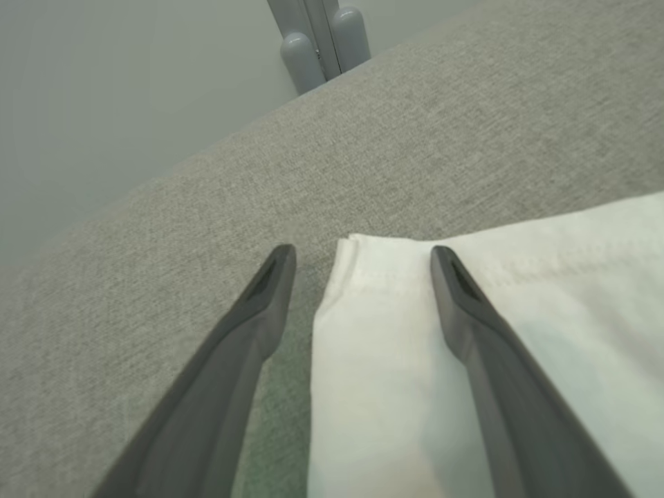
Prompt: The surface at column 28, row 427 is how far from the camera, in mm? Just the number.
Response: 109

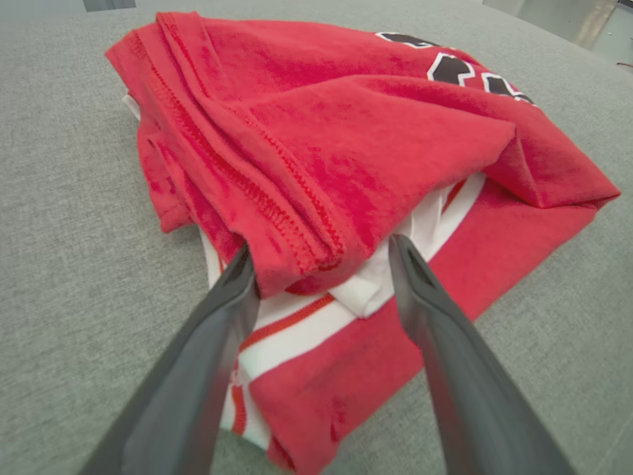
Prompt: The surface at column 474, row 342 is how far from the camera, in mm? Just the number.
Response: 69

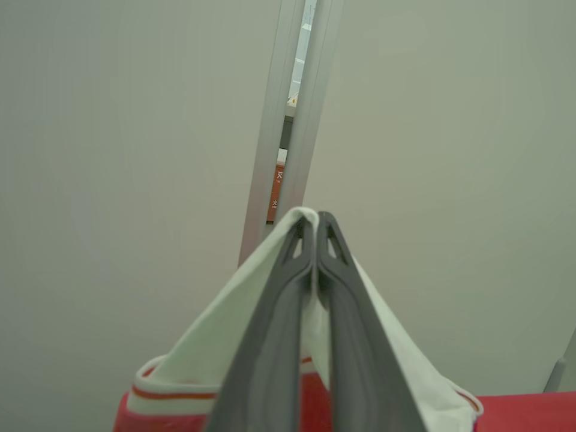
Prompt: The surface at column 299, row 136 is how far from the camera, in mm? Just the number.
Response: 431

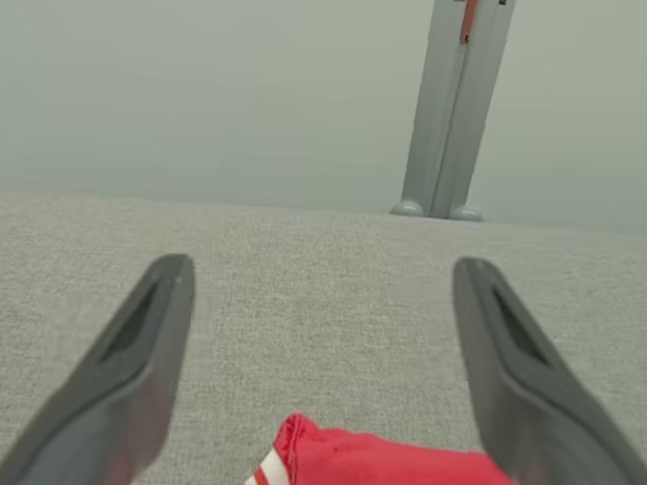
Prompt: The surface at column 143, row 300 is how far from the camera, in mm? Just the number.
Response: 92

